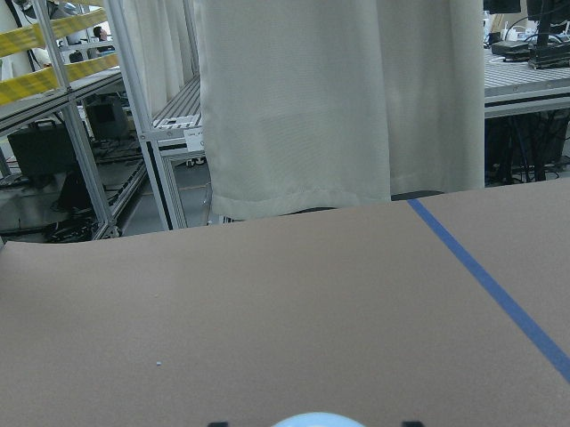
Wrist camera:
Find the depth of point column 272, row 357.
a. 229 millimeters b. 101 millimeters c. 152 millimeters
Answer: a
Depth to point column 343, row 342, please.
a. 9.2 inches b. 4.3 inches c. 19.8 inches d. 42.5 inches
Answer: a
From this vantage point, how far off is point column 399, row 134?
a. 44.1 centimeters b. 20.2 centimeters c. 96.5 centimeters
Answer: c
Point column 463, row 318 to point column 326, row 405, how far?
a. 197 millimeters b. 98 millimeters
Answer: b
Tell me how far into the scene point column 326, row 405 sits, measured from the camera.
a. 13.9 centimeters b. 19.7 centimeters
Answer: b
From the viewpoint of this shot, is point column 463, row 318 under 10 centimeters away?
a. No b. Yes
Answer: a
